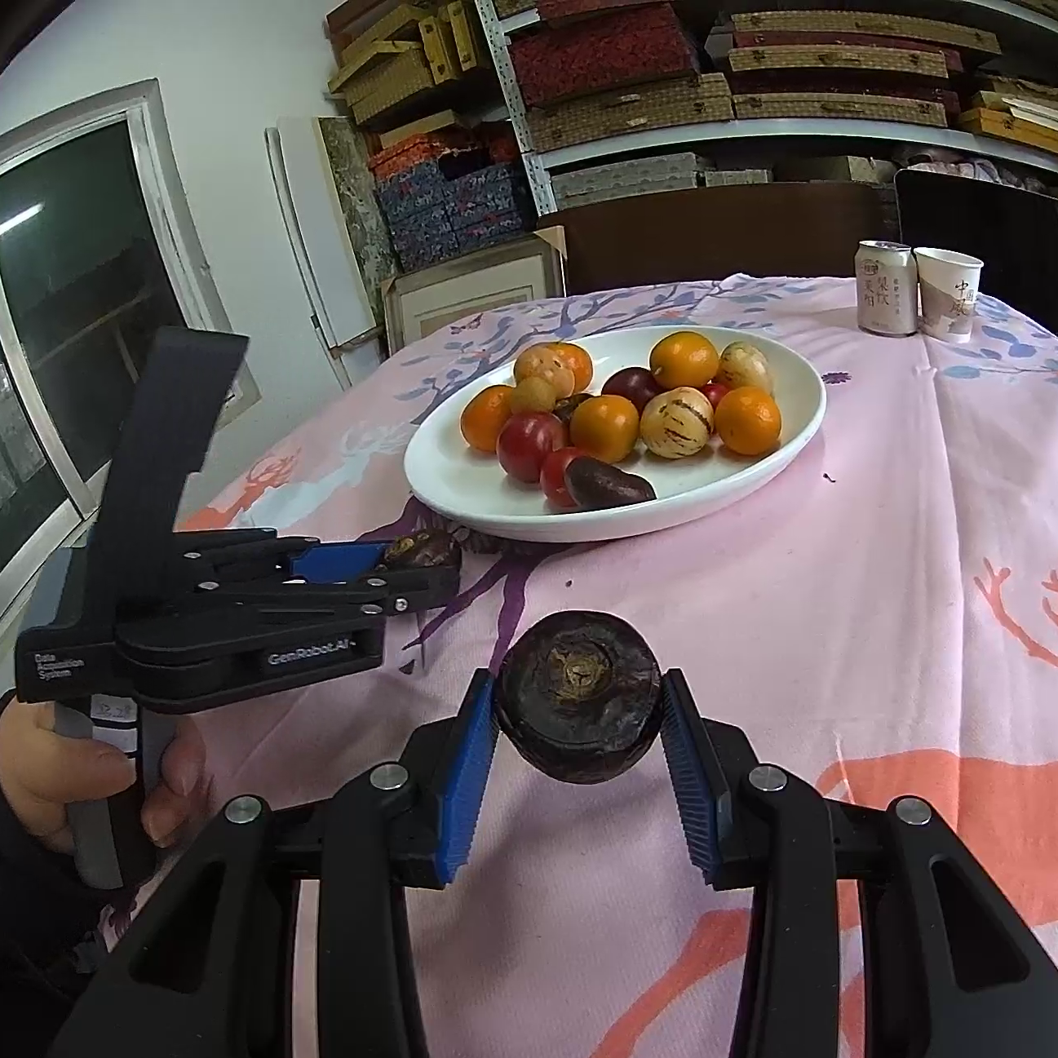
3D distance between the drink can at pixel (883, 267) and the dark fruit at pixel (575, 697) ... 46.9 cm
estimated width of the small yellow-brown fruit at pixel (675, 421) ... 3.8 cm
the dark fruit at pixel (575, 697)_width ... 4.1 cm
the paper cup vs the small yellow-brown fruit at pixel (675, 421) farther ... the paper cup
